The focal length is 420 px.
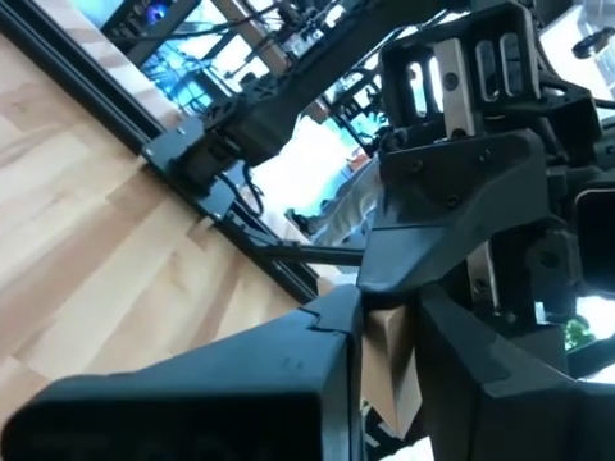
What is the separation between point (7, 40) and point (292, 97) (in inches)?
12.19

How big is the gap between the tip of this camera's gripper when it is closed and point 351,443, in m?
0.040

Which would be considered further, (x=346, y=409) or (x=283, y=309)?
(x=283, y=309)

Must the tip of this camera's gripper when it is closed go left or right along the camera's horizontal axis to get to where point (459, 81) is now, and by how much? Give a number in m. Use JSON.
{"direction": "right", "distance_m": 0.034}

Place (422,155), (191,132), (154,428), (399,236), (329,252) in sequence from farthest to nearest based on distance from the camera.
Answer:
(191,132), (329,252), (422,155), (399,236), (154,428)

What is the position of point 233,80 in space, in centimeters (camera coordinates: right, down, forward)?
(-46.6, -96.8, 272.8)

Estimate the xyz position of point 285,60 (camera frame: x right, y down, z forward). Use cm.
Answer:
(-8.2, -64.5, 159.5)

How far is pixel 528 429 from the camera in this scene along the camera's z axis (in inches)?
1.73

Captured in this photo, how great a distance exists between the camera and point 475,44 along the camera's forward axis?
0.470 ft

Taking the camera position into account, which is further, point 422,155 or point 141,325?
point 141,325

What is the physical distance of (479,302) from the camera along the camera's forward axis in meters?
0.155

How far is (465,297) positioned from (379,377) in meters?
0.075

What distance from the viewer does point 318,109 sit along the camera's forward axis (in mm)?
1671

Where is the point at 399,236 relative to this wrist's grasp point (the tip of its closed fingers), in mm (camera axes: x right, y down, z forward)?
(7, -19, 14)

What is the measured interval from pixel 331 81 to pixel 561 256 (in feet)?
1.289

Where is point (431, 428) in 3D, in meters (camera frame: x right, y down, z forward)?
(0.025, 0.039, 0.080)

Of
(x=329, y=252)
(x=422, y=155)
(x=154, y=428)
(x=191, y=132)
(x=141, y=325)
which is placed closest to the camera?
(x=154, y=428)

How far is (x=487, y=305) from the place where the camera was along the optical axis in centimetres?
15.3

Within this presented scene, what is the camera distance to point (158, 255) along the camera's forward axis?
45.3 cm

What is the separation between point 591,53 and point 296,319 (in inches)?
155.26

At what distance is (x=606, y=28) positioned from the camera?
9.952 ft

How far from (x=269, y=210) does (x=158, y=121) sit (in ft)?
0.676

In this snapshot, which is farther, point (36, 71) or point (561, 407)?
point (36, 71)

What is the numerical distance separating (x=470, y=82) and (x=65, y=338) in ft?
1.074

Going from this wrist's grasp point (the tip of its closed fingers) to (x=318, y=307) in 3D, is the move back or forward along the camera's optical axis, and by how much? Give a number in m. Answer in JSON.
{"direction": "back", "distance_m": 0.018}

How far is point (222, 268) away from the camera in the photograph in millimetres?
523

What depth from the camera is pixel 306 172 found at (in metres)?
3.241
